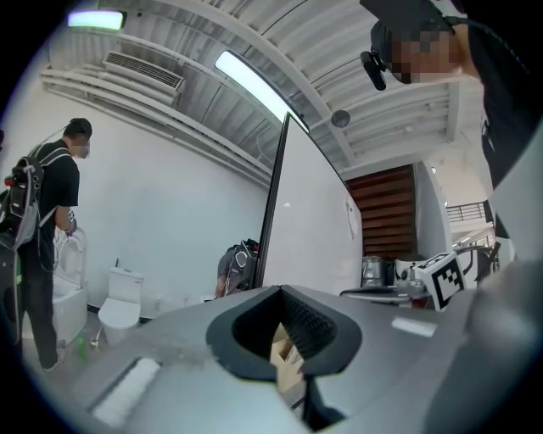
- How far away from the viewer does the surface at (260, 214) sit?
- Roughly 2433 mm
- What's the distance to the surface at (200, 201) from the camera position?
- Roughly 1691 mm
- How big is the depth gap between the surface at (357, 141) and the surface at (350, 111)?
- Roughly 353 mm
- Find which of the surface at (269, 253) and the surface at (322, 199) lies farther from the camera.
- The surface at (322, 199)
